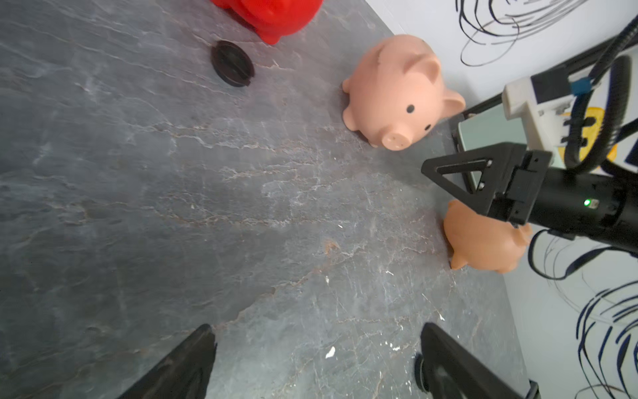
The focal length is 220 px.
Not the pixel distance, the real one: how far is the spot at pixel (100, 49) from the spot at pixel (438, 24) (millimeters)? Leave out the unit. 622
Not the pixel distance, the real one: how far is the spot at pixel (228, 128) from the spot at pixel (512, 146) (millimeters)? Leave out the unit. 246
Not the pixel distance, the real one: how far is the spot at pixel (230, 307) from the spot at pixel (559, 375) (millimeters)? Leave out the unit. 802
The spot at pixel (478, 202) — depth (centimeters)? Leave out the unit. 22.0
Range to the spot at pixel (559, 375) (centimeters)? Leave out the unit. 52.5
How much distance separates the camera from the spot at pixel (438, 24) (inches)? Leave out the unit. 19.9
